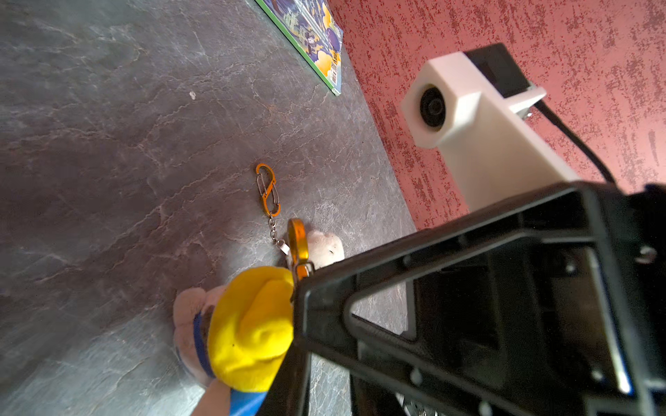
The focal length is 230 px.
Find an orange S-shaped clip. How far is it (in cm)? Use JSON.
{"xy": [269, 189], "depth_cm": 24.6}
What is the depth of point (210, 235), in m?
0.190
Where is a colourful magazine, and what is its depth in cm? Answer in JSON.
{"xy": [304, 19], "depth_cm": 40.7}
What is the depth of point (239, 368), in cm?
10.1
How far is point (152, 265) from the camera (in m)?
0.154
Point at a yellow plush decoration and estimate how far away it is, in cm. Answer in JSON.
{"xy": [250, 345], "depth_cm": 10.1}
